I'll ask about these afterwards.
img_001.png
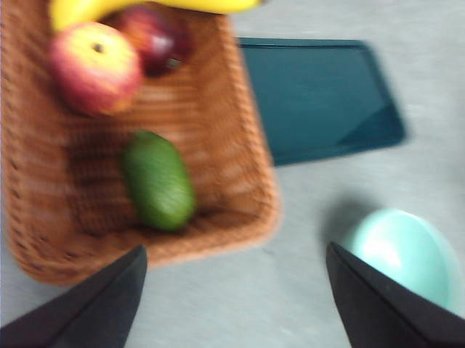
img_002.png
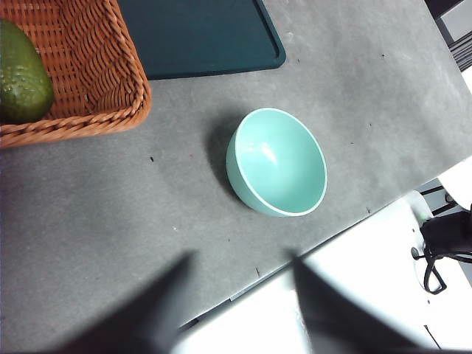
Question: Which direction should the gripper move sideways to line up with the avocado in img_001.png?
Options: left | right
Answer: left

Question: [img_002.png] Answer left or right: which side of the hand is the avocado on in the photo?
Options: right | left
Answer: left

